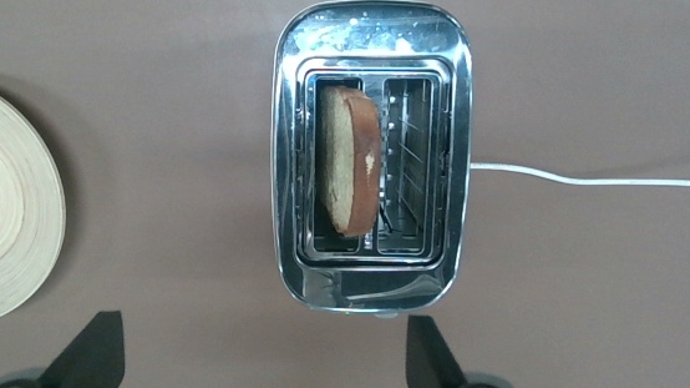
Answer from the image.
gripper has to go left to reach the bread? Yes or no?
No.
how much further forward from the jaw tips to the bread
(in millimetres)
Approx. 170 millimeters.
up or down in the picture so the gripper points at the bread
Up.
